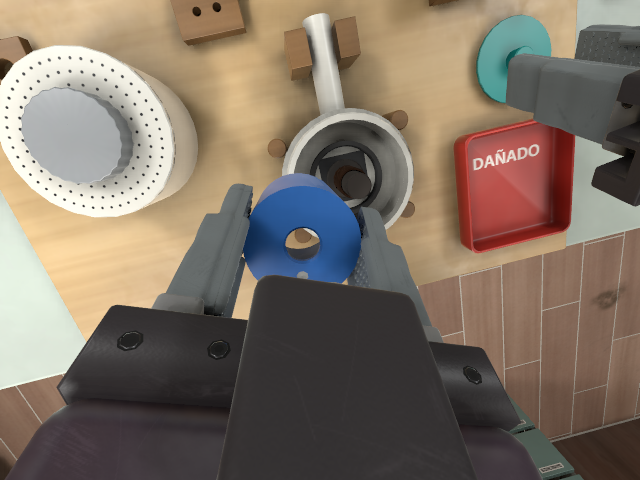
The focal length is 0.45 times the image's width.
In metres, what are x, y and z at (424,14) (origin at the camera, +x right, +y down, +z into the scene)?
(0.092, -0.198, 0.264)

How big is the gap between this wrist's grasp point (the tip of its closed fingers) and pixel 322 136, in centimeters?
12.7

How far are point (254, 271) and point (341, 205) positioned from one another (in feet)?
0.16

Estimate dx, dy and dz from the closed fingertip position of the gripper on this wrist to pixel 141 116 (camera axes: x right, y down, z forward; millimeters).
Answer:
(-115, -75, 51)

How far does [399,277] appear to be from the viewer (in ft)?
0.37

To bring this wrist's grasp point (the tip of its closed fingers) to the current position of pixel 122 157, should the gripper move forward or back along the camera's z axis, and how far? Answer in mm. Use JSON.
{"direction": "forward", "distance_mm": 46}

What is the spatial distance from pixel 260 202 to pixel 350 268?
0.05 m

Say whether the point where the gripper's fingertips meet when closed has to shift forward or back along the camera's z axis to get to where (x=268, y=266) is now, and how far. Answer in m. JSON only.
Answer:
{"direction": "back", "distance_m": 0.019}

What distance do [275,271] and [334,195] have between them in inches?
1.74

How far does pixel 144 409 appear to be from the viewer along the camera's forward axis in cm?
5.3

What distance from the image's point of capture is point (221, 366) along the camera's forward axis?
0.06m

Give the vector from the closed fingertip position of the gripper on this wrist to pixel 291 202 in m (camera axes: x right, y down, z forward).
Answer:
(-0.004, -0.005, -0.027)

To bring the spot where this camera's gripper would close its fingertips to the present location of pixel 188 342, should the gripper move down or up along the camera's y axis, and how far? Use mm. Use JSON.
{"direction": "down", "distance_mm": 33}

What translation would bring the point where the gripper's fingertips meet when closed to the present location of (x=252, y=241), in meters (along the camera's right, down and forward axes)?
(-0.021, 0.012, -0.024)

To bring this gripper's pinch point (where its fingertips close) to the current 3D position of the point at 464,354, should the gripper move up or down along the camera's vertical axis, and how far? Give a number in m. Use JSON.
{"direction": "down", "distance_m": 0.041}

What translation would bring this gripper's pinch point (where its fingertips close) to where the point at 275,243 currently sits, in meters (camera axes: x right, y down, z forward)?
(-0.011, 0.013, -0.022)

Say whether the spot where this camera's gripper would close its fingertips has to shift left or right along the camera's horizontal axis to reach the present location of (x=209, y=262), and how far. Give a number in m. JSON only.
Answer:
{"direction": "left", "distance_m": 0.027}

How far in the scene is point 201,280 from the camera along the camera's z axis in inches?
3.57

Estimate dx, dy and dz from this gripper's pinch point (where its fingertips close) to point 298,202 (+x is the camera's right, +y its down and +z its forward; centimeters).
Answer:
(-0.1, -0.5, -2.7)

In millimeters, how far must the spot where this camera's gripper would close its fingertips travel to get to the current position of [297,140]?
105
